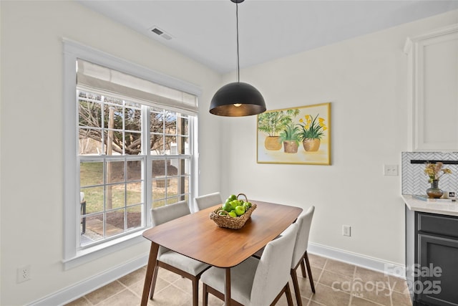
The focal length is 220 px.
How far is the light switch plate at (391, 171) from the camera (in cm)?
238.1
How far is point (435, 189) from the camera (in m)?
2.047
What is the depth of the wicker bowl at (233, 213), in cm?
168.8
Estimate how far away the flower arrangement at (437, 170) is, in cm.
204.7
